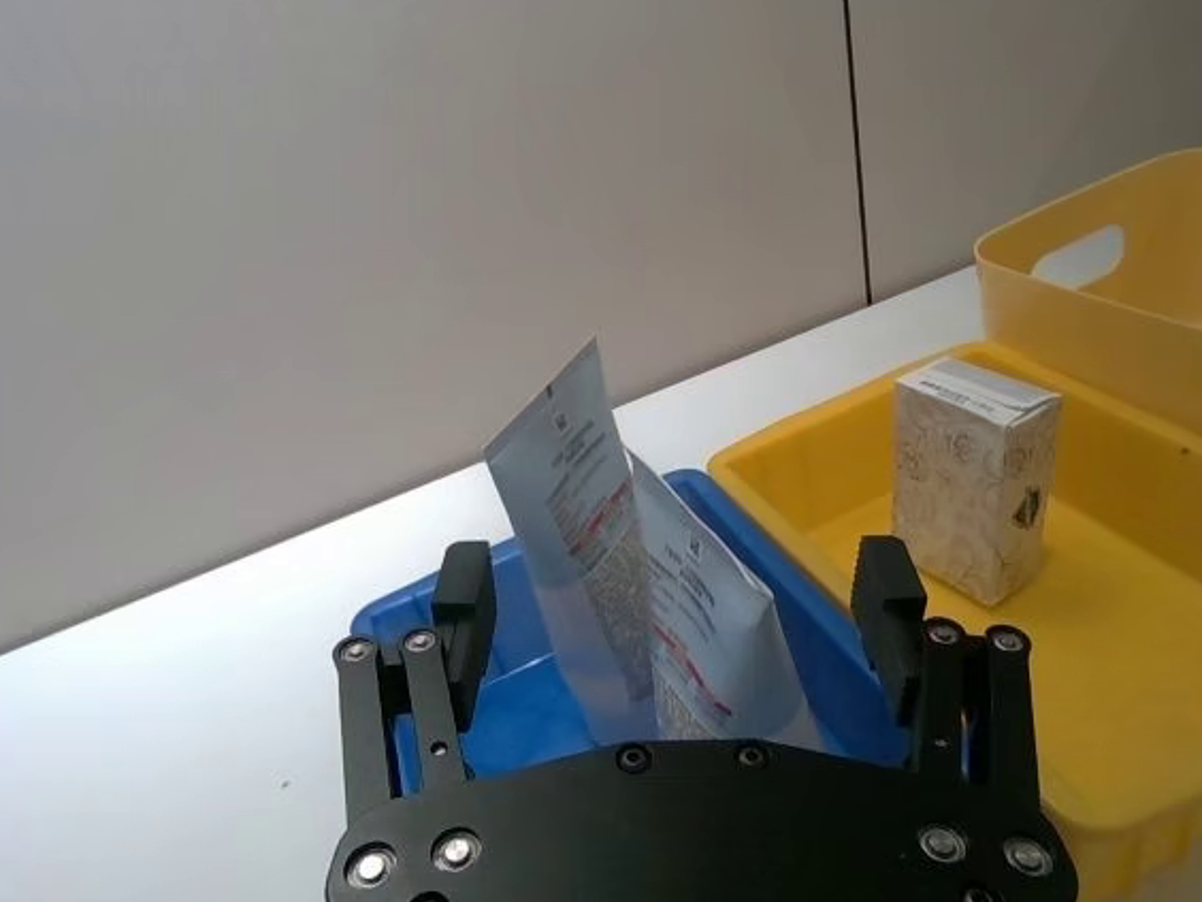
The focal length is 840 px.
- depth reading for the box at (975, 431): 13.3 in
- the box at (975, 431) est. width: 2.6 in
